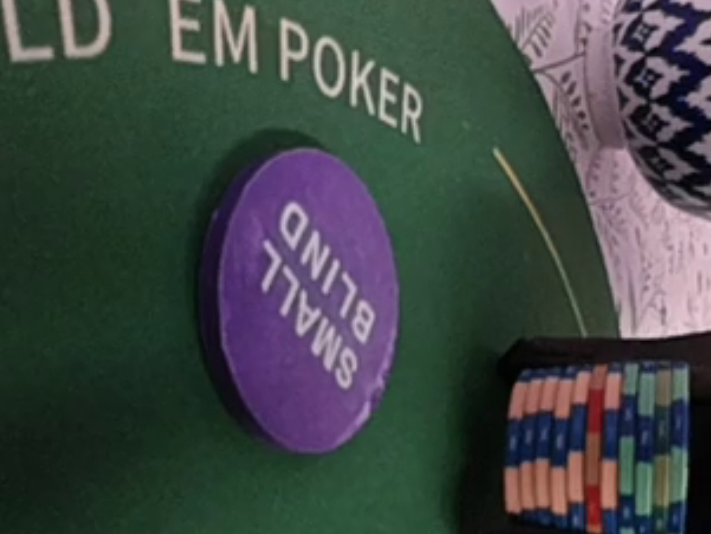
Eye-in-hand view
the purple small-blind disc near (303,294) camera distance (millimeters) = 120
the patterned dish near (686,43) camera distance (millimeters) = 227
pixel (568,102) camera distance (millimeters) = 258
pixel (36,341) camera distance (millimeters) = 84
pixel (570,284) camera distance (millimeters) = 241
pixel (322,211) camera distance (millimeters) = 125
